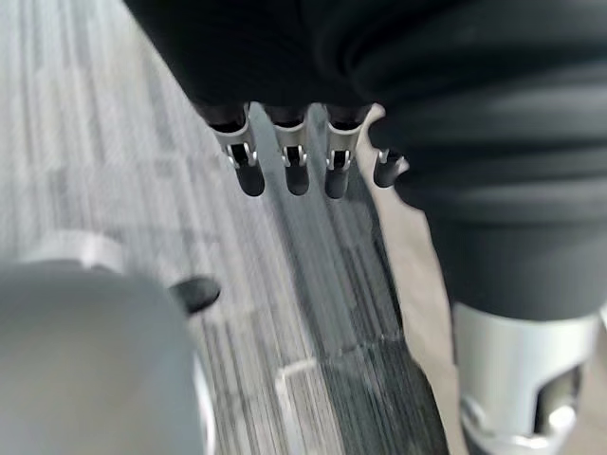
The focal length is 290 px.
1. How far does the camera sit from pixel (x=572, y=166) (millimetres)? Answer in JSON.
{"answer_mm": 42}
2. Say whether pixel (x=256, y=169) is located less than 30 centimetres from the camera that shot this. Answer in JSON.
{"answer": true}
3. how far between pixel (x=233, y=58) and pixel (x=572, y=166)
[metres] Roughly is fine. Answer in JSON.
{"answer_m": 0.08}
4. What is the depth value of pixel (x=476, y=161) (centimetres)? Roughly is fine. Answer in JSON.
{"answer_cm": 5}
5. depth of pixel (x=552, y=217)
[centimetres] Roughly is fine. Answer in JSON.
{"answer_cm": 4}
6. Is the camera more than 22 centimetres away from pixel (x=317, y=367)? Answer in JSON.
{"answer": true}
